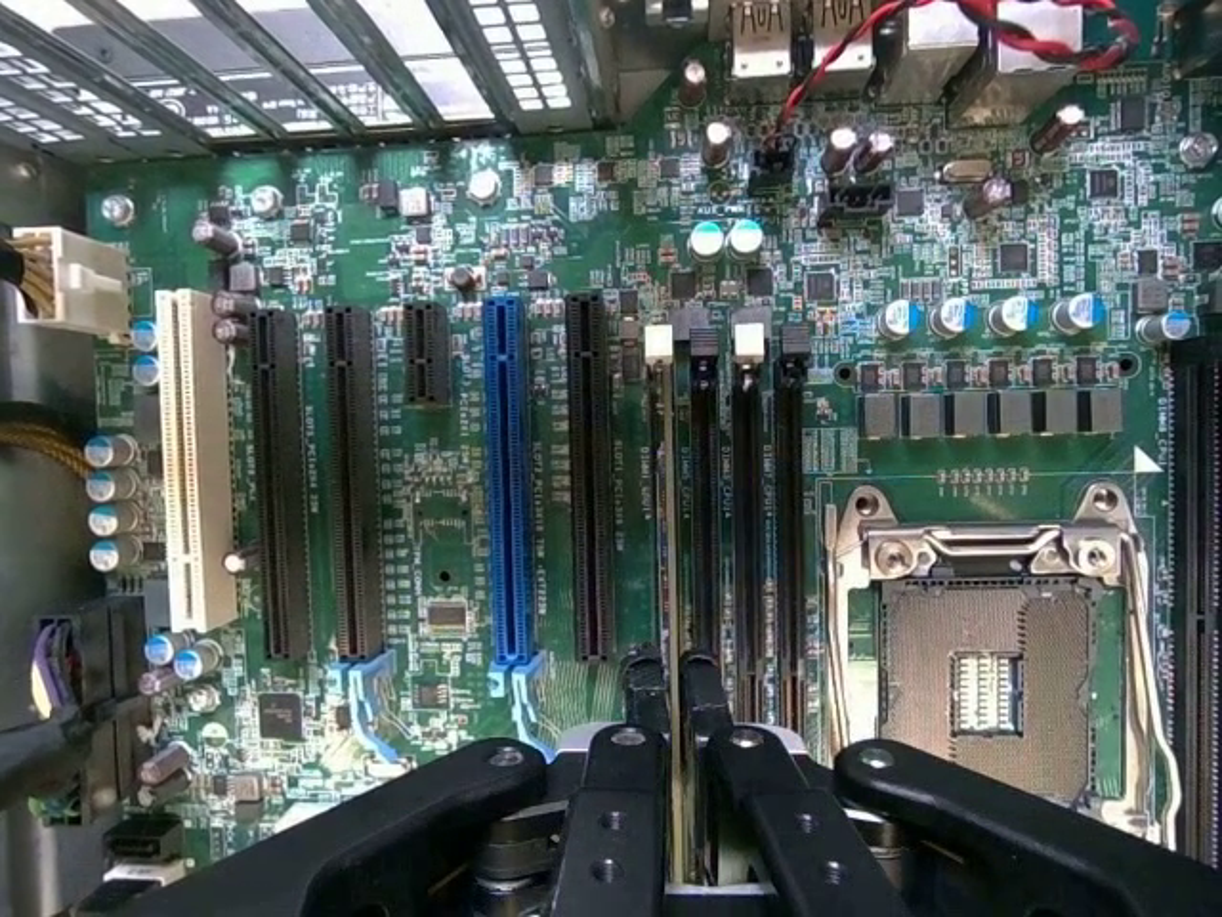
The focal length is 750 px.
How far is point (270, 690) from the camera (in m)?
0.201
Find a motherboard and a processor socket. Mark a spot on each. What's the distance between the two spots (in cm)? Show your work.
Motherboard: at (440, 556), depth ≈ 19.5 cm
Processor socket: at (993, 660), depth ≈ 18.1 cm
Difference across the image ≈ 13.9 cm
Depth difference = 19.5 - 18.1 = 1.4 cm
Total distance = √(difference across the image² + depth difference²) = √(13.9² + 1.4²) = 14.0 cm
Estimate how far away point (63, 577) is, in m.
0.195
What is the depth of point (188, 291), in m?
0.182
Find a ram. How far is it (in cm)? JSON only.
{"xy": [663, 535], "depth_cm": 18.7}
